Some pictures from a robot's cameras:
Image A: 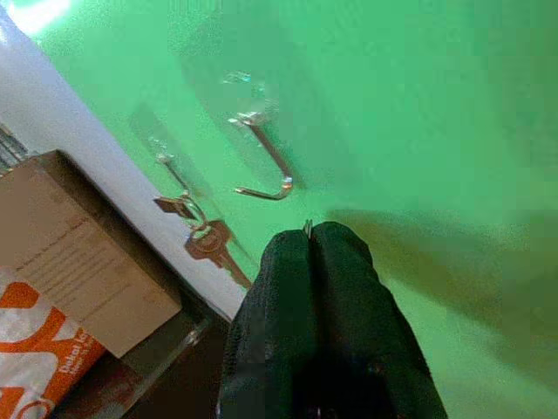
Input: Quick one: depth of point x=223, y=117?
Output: 11.3 cm
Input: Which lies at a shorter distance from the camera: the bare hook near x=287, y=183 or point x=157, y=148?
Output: the bare hook near x=287, y=183
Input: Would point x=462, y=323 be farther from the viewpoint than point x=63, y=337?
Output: nope
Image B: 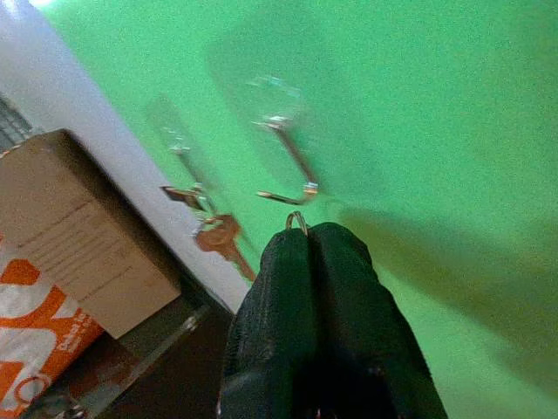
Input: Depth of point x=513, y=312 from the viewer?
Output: 8.3 cm
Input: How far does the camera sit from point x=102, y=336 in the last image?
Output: 76.0 cm
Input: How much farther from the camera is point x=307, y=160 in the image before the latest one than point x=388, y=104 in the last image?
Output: 2.6 cm
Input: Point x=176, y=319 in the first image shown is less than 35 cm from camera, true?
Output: nope
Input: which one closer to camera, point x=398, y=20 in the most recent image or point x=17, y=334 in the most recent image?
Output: point x=398, y=20 in the most recent image
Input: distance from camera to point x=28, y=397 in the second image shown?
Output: 71.3 cm
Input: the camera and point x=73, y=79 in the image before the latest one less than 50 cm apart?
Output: yep
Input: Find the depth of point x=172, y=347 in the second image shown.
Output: 62.3 cm
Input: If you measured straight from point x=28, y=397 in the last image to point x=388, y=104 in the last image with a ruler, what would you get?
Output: 92.0 cm
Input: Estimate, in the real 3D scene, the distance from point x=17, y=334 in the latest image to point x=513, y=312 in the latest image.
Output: 85.5 cm
